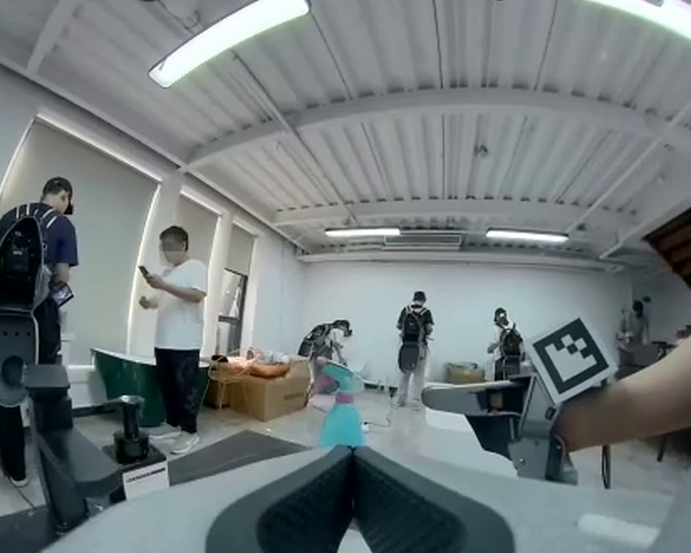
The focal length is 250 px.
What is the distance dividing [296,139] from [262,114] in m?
0.454

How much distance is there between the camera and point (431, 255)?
4.359 meters

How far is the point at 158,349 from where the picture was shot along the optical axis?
1.752 metres

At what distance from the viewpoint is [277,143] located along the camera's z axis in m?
2.681

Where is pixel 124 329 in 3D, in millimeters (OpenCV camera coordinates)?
(-2437, 480, 2250)

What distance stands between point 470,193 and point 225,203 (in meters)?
3.441

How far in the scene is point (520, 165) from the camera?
2.473 meters

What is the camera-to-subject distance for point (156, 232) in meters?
2.628

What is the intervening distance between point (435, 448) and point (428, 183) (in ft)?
9.827

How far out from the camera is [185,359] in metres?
1.728

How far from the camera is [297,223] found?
15.097 ft

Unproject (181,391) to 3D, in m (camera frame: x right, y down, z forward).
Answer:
(-1.341, 0.881, 1.707)

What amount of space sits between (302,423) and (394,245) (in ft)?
10.921

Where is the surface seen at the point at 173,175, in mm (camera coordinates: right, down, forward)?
(-2091, -1320, 2782)

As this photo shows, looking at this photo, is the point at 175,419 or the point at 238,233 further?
the point at 238,233

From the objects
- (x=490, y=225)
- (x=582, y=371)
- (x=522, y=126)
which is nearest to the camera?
(x=582, y=371)

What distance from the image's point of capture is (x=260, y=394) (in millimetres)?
2464

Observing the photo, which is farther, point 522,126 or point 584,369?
point 522,126

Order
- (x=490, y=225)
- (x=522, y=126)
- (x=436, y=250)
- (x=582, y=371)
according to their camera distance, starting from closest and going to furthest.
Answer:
(x=582, y=371)
(x=522, y=126)
(x=490, y=225)
(x=436, y=250)

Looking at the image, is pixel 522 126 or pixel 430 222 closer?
pixel 522 126

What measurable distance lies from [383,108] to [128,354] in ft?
11.307

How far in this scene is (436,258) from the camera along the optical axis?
172.31 inches

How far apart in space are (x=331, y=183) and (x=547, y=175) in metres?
2.585
